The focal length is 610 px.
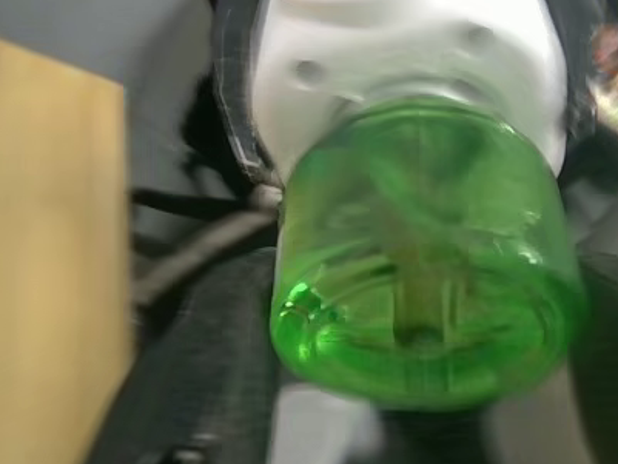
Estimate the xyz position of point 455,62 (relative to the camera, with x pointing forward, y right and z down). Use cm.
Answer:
(8.7, 2.1, -2.5)

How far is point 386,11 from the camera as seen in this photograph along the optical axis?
8.6cm

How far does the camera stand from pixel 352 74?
8.9 centimetres

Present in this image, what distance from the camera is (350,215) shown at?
77 millimetres

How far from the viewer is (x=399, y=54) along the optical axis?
3.43 inches

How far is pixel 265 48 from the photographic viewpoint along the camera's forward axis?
9.2cm

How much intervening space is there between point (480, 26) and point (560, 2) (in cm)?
2.3

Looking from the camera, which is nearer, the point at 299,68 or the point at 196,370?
the point at 196,370

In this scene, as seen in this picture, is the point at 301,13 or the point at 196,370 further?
the point at 301,13

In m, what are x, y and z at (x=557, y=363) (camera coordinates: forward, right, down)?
(0.077, 0.032, 0.017)

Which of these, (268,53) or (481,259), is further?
(268,53)

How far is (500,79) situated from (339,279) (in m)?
0.040

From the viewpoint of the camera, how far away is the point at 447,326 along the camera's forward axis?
7.7cm

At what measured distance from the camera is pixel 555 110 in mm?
92

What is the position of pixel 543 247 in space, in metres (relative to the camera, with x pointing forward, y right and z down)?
(0.072, 0.029, 0.002)

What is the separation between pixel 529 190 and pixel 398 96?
2.3cm

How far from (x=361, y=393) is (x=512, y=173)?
36 millimetres

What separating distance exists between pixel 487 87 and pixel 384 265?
3.4 centimetres

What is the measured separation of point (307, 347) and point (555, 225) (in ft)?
0.118

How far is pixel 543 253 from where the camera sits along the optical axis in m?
0.072

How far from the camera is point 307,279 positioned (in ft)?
0.247
